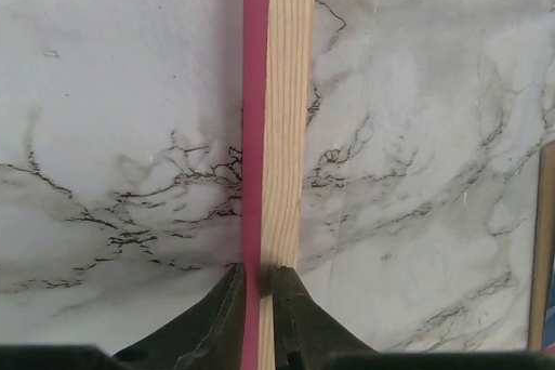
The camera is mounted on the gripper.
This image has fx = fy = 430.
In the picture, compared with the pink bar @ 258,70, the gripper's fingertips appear lower.
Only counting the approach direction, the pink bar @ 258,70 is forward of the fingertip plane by 3.9 centimetres.
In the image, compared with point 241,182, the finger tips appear lower.
